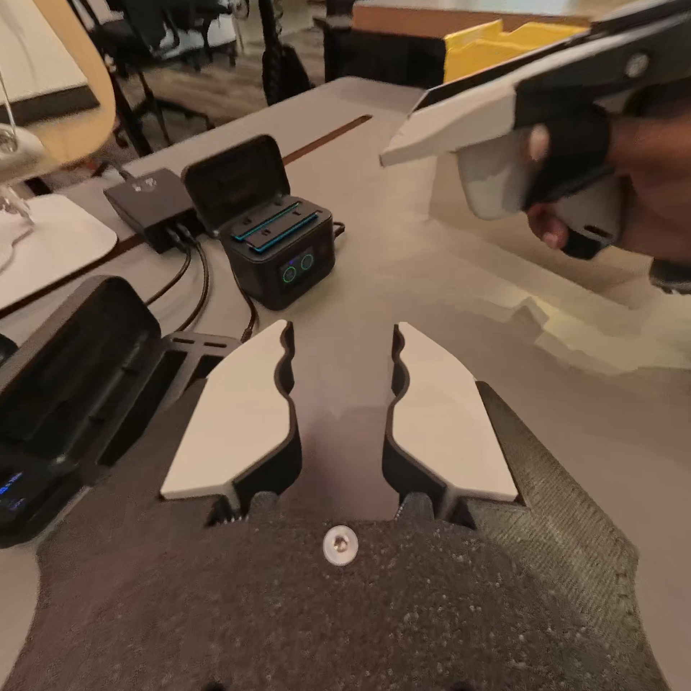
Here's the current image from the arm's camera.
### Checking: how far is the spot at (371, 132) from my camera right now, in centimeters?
Depth: 42.0 cm.

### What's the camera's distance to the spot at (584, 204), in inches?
6.4 in or so.

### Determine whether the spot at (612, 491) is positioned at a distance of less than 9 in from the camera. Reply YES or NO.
YES.

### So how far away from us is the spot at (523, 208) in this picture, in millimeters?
It's 146 mm away.

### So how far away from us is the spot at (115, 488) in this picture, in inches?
It's 2.4 in away.

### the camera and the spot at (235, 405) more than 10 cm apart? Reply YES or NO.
NO.

